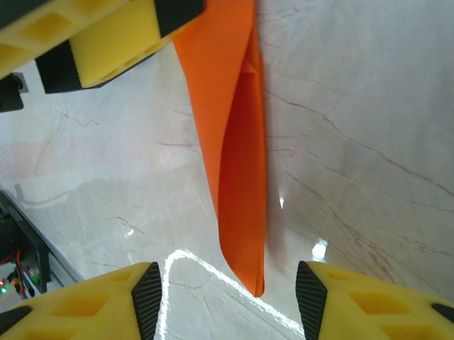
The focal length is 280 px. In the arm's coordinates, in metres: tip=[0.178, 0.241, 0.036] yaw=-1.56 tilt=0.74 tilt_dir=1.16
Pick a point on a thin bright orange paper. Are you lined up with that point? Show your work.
Thin bright orange paper: pixel (218, 51)
Where the gripper would land, going straight down: (272, 246)
Error right in the picture: about -0.022 m
Error up in the picture: about 0.078 m
Picture right, in the arm's axes = (cos(yaw), sin(yaw)) = (cos(-1.56), sin(-1.56)) = (0.011, -1.000)
Picture up, in the arm's axes = (-sin(yaw), cos(yaw)) = (1.000, 0.011)
Move = error right * picture right + error up * picture up = -0.022 * (0.011, -1.000) + 0.078 * (1.000, 0.011) = (0.078, 0.023) m
Target = tip + move = (0.178, 0.241) + (0.078, 0.023) = (0.256, 0.264) m
Length of the move = sqrt(0.078^2 + 0.023^2) = 0.081 m
Lined up (within 0.02 m)? 0.081 >= 0.02, so no
